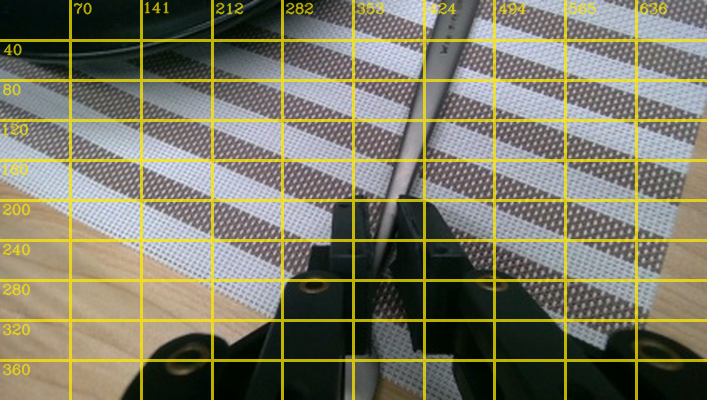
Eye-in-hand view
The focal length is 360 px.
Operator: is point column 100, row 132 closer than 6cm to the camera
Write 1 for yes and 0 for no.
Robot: 0
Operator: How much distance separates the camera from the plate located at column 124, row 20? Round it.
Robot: Close to 13cm.
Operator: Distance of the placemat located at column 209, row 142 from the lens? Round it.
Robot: Depth: 13cm.
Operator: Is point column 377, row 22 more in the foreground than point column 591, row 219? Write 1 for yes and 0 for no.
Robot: 0
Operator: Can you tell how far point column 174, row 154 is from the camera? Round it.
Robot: I'd estimate 13cm.
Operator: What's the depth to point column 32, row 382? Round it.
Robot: It's about 11cm away.
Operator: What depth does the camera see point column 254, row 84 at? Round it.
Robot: 13cm.
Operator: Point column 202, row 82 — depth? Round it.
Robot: 13cm, roughly.
